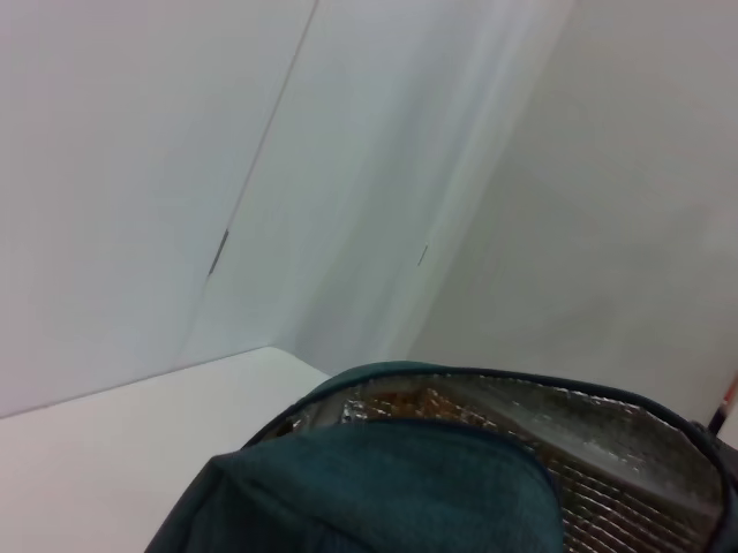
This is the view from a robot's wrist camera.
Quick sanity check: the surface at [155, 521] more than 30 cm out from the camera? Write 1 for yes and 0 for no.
1
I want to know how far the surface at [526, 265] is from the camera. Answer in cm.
173.6 cm
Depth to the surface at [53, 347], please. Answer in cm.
48.6 cm
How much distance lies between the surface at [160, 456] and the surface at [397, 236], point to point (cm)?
68.2 cm
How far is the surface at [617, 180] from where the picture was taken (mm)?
1676 mm
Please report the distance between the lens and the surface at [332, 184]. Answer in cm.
79.3 cm
